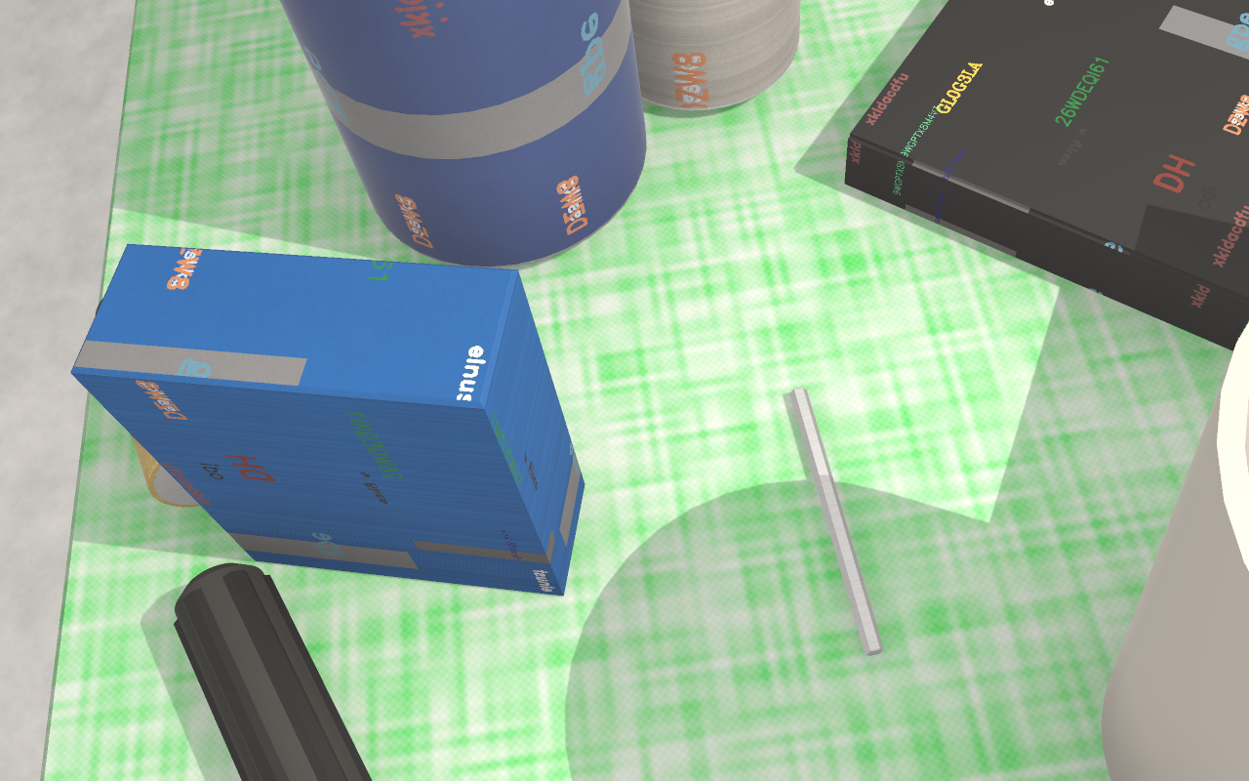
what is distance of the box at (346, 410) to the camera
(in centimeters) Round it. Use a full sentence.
The depth at the box at (346, 410) is 19 cm.
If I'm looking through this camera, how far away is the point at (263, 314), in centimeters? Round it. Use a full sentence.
The point at (263, 314) has a depth from the camera of 20 cm.
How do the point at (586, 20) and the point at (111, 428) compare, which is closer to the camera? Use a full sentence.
Between the point at (586, 20) and the point at (111, 428), the one that comes first in depth is the point at (586, 20).
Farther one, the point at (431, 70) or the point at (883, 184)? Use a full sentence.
Between the point at (431, 70) and the point at (883, 184), the object deeper in the scene is the point at (883, 184).
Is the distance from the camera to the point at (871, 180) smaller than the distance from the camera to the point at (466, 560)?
nope
